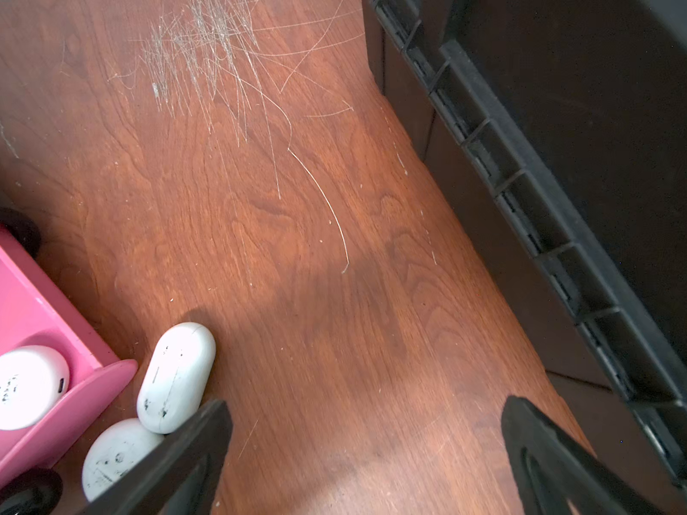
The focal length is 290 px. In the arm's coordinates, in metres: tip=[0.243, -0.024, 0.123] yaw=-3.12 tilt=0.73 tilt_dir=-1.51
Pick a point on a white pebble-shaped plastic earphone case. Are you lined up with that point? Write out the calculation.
White pebble-shaped plastic earphone case: pixel (171, 390)
Spot straight below the gripper: (378, 376)
Error right in the image: about -0.134 m
Error up in the image: about -0.007 m
Image right, in the arm's axes = (cos(yaw), sin(yaw)) = (cos(-3.12), sin(-3.12)) = (-1.000, -0.022)
Image up, in the arm's axes = (-sin(yaw), cos(yaw)) = (0.022, -1.000)
Move = error right * image right + error up * image up = -0.134 * (-1.000, -0.022) + (-0.007) * (0.022, -1.000) = (0.134, 0.010) m
New position = tip + move = (0.243, -0.024) + (0.134, 0.010) = (0.377, -0.014) m
Length of the move = sqrt(0.134^2 + 0.010^2) = 0.134 m
Lined up (within 0.02 m)? 0.134 >= 0.02, so no
